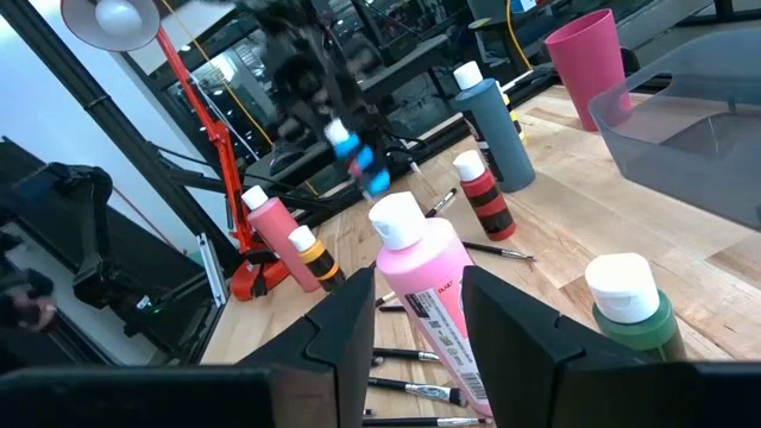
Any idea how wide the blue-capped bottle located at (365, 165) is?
37 mm
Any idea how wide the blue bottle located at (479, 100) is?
47 mm
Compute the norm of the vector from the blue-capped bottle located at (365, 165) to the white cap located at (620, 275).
347 mm
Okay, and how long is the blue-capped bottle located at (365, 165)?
106 mm
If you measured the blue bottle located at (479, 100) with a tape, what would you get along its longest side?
166 mm
